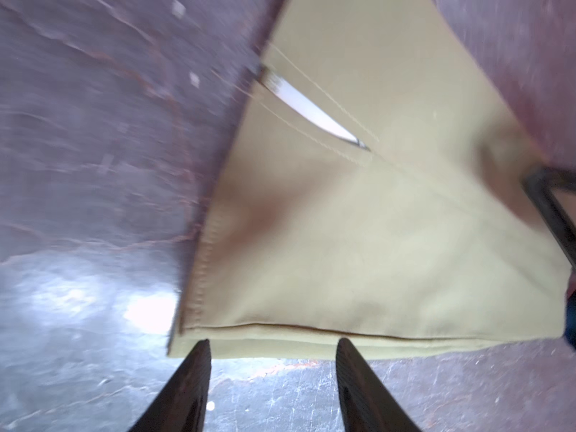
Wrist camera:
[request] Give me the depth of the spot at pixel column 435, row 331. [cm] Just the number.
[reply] 24.1
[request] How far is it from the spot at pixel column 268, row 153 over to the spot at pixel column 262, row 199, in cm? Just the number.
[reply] 2.5
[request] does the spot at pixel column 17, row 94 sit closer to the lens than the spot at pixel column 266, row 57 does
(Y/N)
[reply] Y
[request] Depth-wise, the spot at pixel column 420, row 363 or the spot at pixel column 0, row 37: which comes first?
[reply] spot at pixel column 0, row 37
